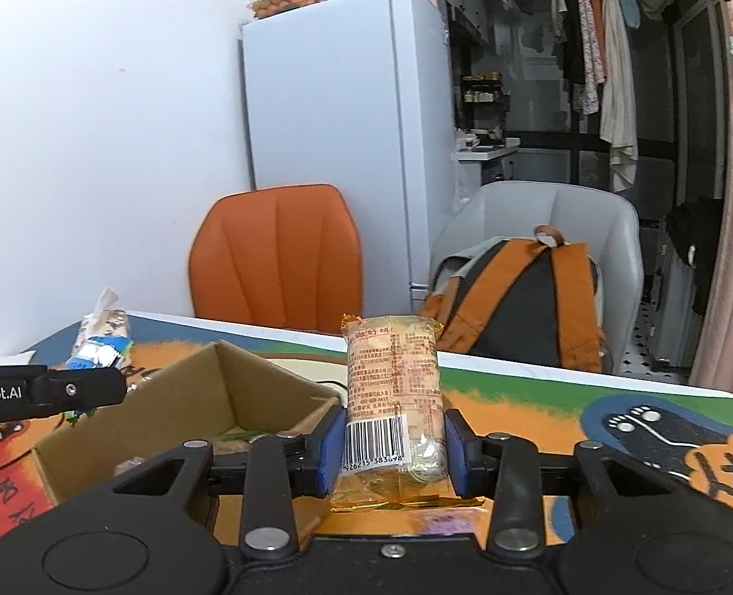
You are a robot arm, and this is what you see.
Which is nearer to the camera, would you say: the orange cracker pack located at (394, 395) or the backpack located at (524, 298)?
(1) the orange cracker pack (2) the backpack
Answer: 1
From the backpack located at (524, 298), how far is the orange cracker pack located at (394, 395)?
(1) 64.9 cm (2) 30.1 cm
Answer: 1
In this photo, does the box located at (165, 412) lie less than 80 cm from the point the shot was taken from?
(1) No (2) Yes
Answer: 2
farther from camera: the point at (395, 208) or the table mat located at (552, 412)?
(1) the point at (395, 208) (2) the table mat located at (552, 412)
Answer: 1
